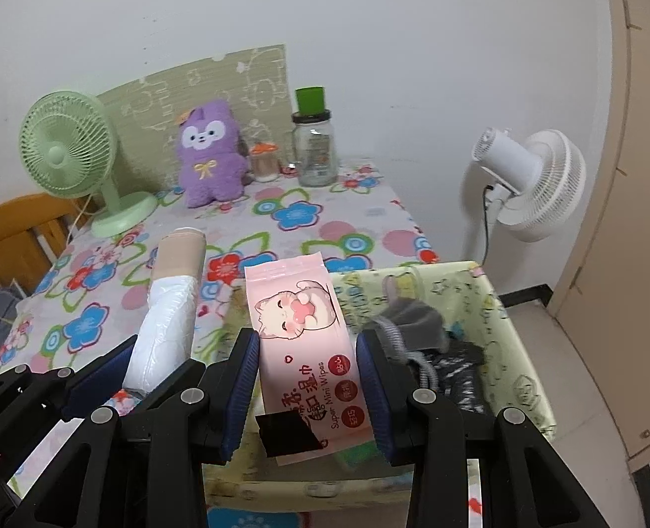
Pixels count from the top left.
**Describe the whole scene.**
A black and blue gripper holds a pink packet with a cartoon animal on it above a pale yellow patterned bin. Behind it is a table with a flowery cover, holding a green fan, a purple plush toy and a glass jar. A white fan stands out against the wall on the right.

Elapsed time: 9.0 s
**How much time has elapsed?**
9.0 seconds have elapsed.

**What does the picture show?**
A gripper holding a pink packet over a patterned bin beside a table with a floral cover.

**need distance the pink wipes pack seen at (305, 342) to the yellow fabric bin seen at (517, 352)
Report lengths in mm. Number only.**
138

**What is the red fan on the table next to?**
The fan on the table is green, not red; it's near a purple plush toy.

